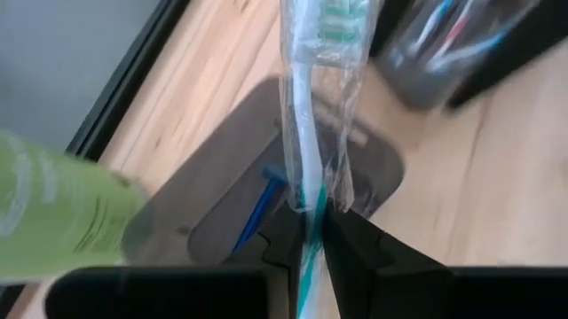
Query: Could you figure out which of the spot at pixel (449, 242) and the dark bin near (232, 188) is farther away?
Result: the dark bin near (232, 188)
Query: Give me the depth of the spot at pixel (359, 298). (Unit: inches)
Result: 2.6 inches
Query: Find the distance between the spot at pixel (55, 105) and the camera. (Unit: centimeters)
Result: 37.8 centimeters
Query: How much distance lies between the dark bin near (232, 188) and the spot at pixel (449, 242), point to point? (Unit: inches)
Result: 8.3 inches
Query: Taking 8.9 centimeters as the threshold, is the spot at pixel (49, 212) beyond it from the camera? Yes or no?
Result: yes
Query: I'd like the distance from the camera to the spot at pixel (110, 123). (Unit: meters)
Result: 0.347 meters
